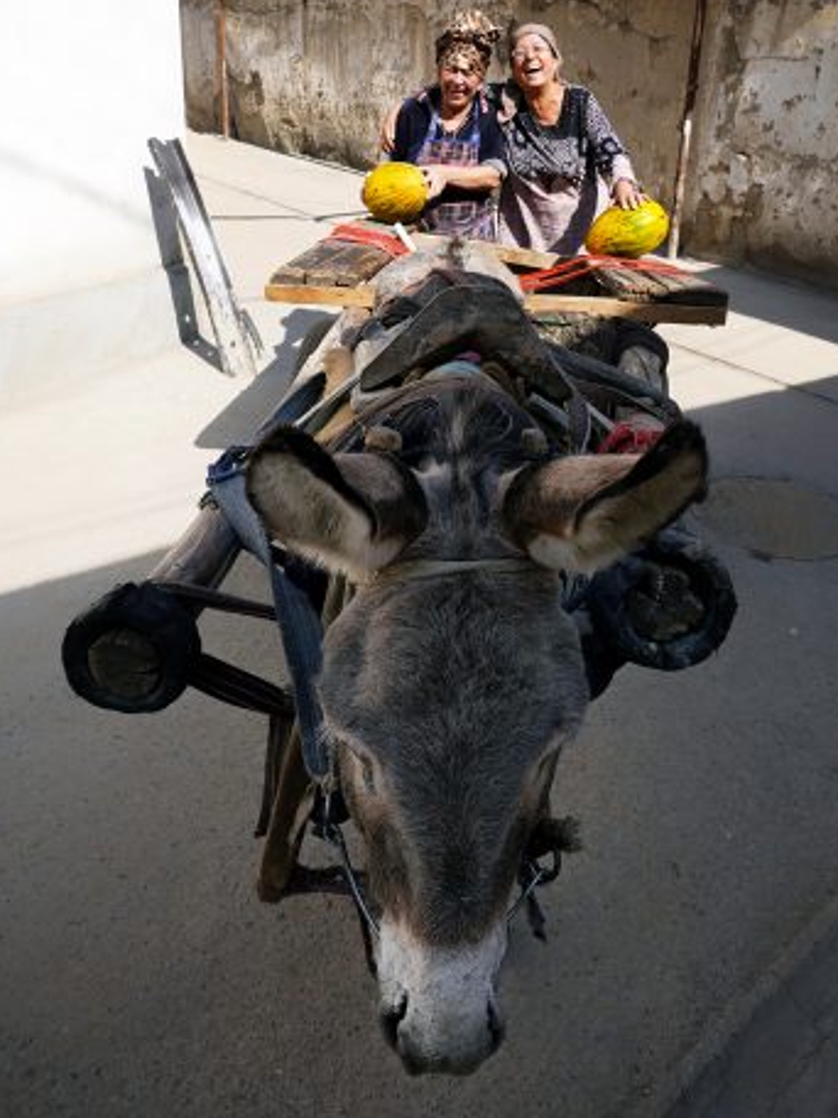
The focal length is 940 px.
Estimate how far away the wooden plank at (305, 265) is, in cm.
392.2
